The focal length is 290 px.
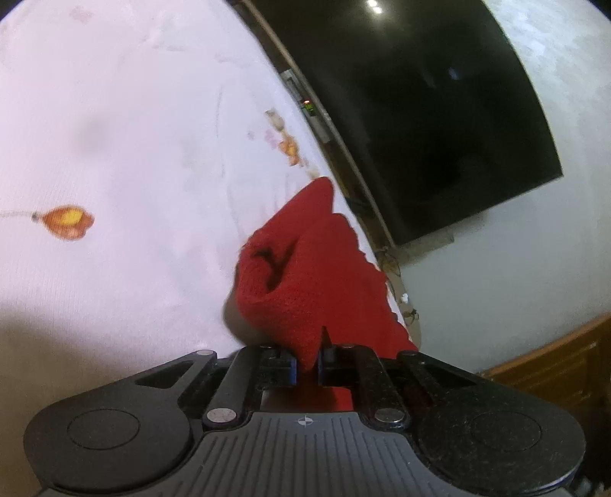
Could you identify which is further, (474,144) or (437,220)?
(437,220)

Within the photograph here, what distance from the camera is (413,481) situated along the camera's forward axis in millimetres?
42

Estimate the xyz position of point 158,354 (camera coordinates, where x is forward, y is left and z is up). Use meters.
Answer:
(0.080, 0.048, -0.029)

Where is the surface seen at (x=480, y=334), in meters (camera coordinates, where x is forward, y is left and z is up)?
(1.233, -0.867, -0.348)

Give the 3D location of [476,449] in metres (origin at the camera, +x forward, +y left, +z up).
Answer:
(0.045, -0.037, -0.040)

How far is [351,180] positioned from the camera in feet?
2.853

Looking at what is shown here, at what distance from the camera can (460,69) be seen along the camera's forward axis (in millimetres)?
601

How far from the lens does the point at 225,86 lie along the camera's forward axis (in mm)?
188

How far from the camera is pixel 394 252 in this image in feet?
3.413

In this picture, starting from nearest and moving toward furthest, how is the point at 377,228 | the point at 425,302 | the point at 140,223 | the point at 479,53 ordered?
the point at 140,223 → the point at 479,53 → the point at 377,228 → the point at 425,302

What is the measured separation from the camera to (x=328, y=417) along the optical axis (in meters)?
0.064

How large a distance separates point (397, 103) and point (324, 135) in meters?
0.241

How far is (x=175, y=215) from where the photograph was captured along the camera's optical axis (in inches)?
4.28

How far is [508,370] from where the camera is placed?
3.753 feet

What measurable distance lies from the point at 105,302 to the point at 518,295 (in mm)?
1490

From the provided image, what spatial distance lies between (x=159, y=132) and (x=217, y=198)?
4.6 cm

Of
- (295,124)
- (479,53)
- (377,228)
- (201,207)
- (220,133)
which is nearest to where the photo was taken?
(201,207)

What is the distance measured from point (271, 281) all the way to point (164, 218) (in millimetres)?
55

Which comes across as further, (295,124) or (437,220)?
(437,220)

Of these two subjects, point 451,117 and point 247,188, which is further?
point 451,117

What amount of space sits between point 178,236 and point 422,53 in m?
0.867

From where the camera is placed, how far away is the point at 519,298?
110.6 centimetres

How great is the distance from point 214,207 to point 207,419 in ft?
0.330
